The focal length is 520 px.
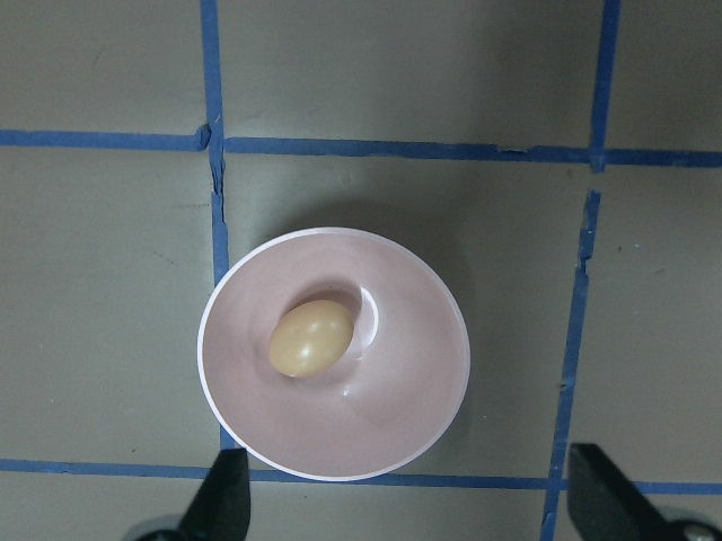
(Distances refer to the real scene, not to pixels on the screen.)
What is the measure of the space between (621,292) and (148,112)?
32.6 cm

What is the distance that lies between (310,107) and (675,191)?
236mm

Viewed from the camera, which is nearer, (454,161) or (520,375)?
(454,161)

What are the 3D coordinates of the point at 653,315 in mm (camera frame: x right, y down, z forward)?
(196, 29, 353)

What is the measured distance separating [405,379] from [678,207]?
20.7cm

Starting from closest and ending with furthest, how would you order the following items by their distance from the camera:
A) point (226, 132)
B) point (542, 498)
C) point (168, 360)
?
point (226, 132) < point (168, 360) < point (542, 498)

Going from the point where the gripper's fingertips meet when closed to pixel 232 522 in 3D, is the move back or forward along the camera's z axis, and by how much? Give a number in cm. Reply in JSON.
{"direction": "back", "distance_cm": 3.0}

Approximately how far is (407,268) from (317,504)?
21.1cm

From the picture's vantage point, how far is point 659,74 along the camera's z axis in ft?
1.03

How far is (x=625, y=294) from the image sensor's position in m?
0.35

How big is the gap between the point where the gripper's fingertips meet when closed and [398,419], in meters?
0.17

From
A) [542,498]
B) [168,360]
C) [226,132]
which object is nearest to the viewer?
[226,132]

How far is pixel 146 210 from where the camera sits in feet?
1.11

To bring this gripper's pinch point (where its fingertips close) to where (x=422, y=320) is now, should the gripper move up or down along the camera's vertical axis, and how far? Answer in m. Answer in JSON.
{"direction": "up", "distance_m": 0.027}

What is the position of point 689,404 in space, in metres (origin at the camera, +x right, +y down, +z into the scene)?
(0.231, 0.093, 0.369)

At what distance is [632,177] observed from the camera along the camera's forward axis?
0.33m

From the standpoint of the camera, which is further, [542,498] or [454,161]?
[542,498]

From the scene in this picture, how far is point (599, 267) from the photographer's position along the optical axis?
345 mm

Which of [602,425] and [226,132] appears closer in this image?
[226,132]

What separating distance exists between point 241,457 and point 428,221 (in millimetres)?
227

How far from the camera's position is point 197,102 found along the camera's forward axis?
32.1 centimetres

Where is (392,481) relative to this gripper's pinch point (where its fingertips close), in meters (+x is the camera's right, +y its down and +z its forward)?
(0.008, 0.098, 0.228)

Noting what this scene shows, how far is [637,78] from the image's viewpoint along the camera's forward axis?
0.32 m

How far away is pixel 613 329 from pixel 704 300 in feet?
0.21

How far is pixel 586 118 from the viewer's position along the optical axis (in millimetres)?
322

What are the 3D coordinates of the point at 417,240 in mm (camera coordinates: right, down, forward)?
(35, -21, 342)

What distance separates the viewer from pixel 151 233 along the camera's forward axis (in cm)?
34.2
